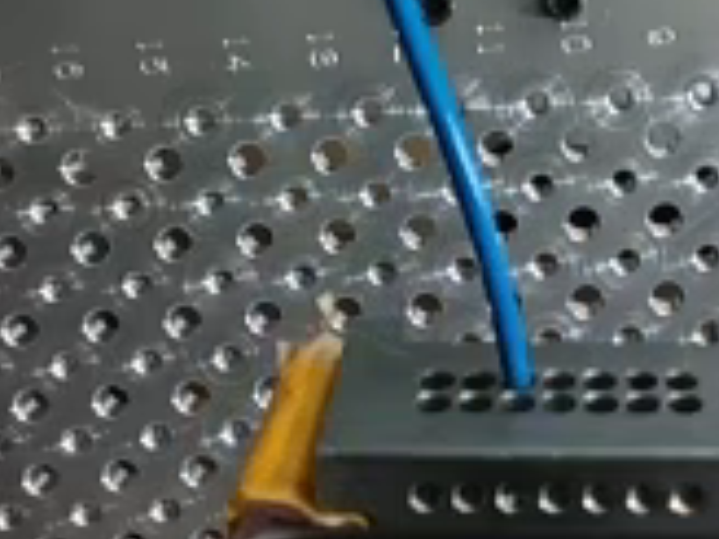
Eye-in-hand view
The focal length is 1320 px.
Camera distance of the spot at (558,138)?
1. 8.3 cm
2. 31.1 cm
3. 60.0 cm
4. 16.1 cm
2.
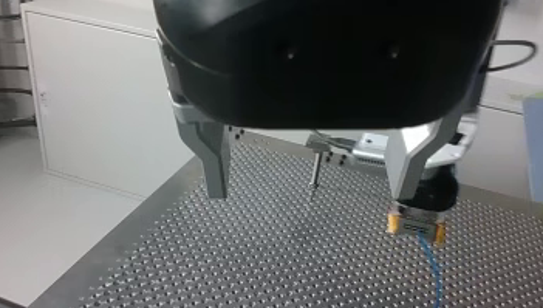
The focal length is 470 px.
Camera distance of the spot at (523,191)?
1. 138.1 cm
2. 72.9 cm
1.
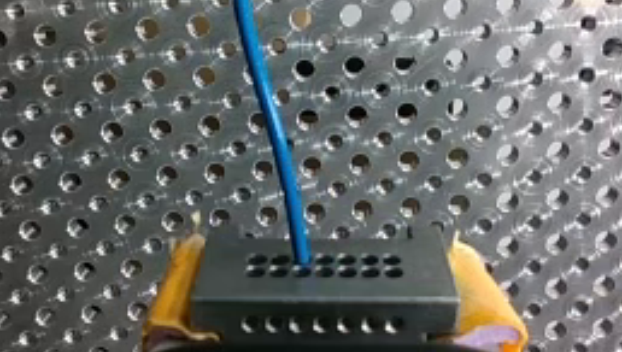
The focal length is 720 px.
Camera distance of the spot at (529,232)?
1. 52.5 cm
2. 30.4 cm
2.
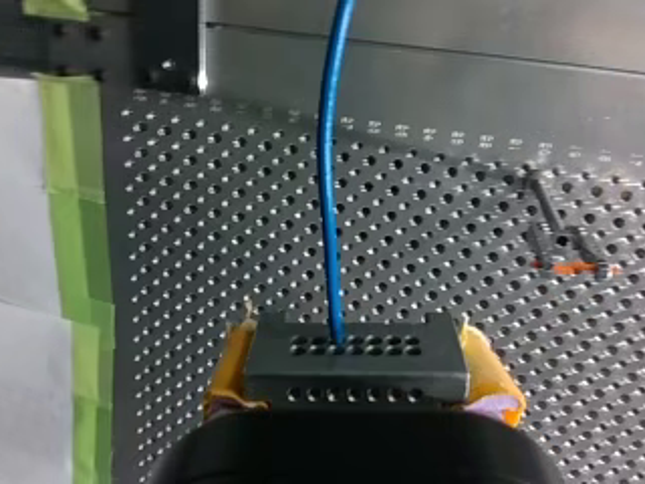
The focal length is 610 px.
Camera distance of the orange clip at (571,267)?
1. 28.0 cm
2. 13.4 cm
1.
